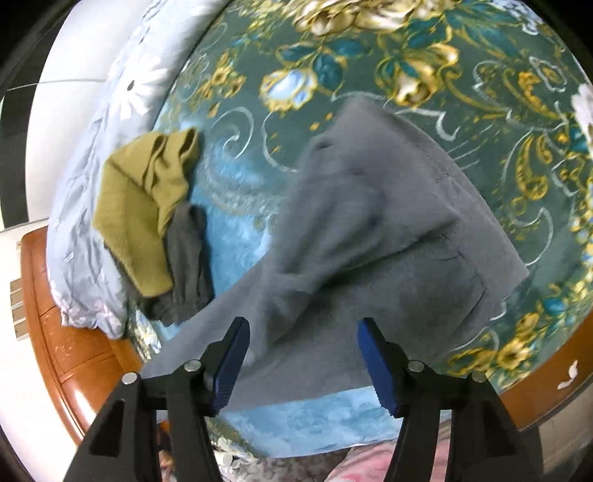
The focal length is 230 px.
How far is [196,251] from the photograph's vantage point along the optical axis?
1.059ft

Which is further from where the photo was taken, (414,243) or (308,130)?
(308,130)

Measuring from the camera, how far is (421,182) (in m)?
0.160

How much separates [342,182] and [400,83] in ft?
0.406

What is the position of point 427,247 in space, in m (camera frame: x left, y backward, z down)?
(-0.113, -0.176, -0.010)

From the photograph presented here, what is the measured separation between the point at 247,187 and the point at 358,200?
0.159m

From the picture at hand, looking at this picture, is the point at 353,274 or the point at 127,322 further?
the point at 127,322

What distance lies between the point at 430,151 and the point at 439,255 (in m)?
0.092

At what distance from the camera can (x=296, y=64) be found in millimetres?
202

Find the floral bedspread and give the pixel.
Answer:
(426, 74)

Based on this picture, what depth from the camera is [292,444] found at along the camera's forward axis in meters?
0.376

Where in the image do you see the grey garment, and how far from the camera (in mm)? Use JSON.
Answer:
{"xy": [370, 230], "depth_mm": 183}

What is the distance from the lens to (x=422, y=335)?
185mm

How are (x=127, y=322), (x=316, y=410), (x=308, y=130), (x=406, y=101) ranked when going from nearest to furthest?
(x=406, y=101), (x=308, y=130), (x=316, y=410), (x=127, y=322)

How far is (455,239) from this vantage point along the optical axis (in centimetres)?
16.2

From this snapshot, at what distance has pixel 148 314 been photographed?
404mm

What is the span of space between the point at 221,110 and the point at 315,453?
65.3 centimetres

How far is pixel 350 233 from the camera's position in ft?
0.605

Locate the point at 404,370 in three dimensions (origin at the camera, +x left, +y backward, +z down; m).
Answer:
(-0.039, -0.071, 0.042)
